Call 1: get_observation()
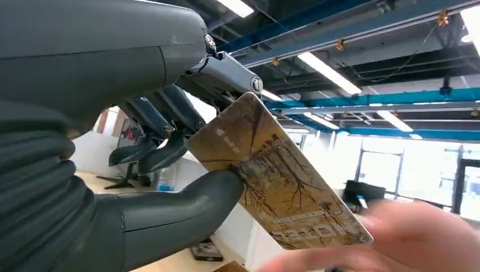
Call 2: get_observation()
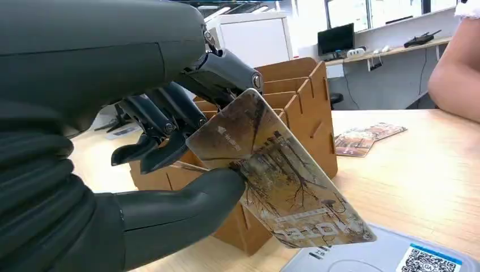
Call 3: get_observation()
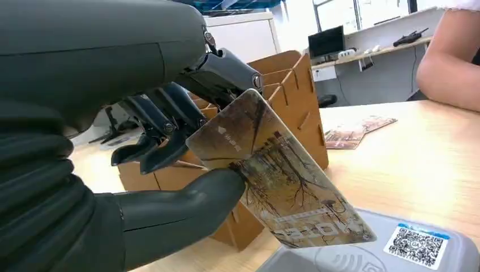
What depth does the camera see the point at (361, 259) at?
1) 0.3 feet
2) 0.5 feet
2) 0.5 feet
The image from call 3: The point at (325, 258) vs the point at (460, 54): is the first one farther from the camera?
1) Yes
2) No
2) No
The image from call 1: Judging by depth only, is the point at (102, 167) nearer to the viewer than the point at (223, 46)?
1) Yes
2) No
1) Yes
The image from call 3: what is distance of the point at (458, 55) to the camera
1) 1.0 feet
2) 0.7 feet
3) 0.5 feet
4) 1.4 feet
4) 1.4 feet
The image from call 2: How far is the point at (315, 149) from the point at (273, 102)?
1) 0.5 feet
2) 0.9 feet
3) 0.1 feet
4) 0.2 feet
4) 0.2 feet
